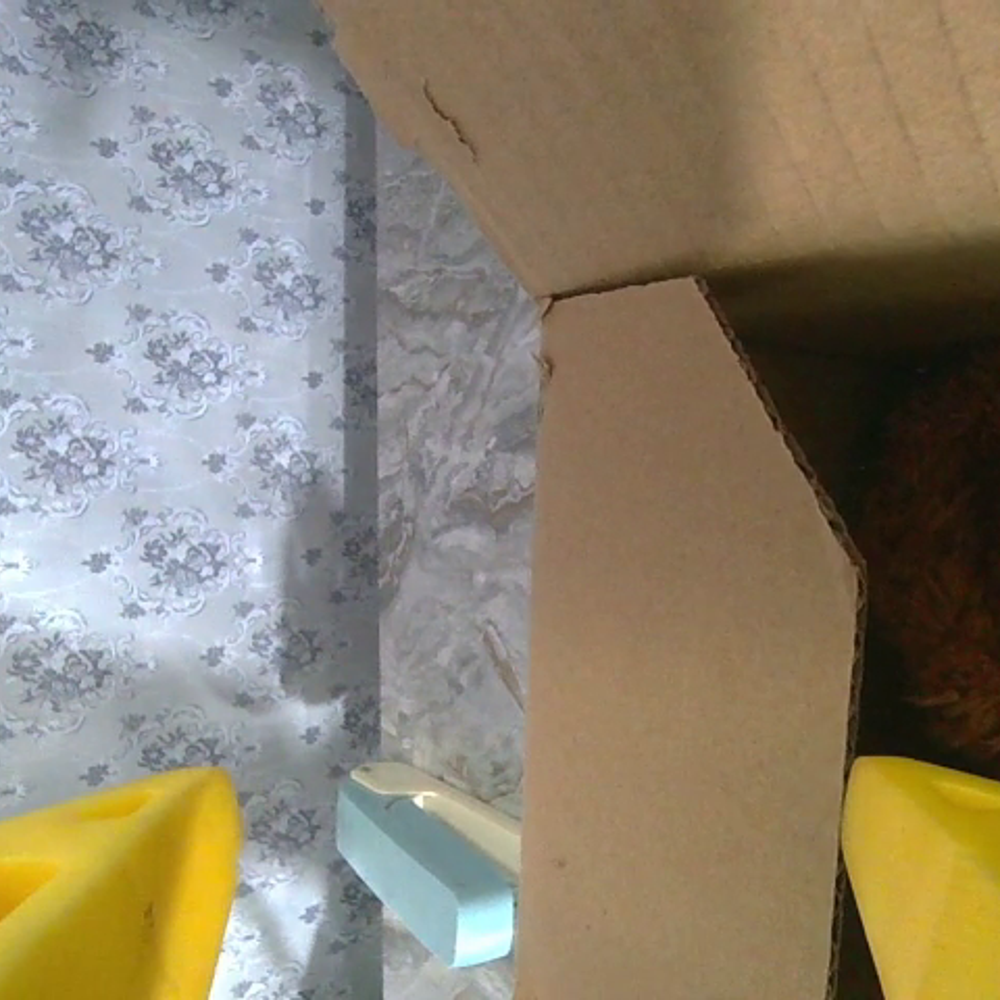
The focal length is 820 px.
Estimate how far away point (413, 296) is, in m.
0.473
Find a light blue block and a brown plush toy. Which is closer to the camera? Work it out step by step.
Light blue block: pixel (442, 886), depth ≈ 33.7 cm
Brown plush toy: pixel (984, 442), depth ≈ 16.4 cm
Compare the depths: 16.4 < 33.7
Closer: brown plush toy
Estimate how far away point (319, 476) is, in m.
0.544
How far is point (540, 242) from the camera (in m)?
0.124
